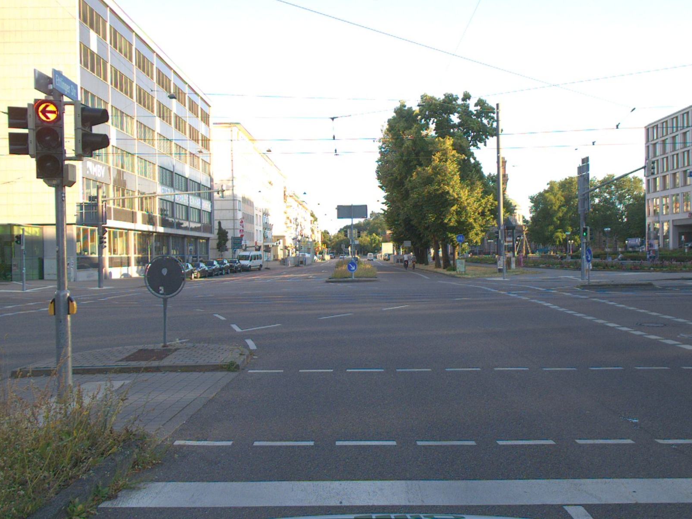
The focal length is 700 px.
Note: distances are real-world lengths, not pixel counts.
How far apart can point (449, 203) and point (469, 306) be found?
136 feet

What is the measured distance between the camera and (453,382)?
347 inches

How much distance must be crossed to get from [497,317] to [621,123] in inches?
370

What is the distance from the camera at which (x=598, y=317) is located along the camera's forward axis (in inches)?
658

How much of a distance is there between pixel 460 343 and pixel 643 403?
17.5 feet

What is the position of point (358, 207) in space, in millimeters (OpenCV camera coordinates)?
(841, -3299, 46219)

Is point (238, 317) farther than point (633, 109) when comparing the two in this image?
No

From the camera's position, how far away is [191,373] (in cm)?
967

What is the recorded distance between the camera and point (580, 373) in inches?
372

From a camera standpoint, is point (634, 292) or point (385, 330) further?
point (634, 292)

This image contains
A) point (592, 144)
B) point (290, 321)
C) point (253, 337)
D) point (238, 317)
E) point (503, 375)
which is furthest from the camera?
point (592, 144)

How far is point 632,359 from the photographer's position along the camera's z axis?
421 inches

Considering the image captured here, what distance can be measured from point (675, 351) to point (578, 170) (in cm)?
3525

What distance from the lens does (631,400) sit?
7.64 m

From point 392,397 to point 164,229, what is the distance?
231ft

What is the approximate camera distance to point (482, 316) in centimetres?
1740

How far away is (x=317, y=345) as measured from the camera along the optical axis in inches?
492

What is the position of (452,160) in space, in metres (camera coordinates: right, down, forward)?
(9.11, -8.08, 59.30)

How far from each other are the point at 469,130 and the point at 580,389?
6102 cm

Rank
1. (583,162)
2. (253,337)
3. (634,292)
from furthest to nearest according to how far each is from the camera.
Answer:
1. (583,162)
2. (634,292)
3. (253,337)

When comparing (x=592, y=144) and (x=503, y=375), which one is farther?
(x=592, y=144)

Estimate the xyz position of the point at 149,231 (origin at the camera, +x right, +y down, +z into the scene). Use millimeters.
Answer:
(-19485, -2689, 70259)

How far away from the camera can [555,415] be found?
6.92 metres
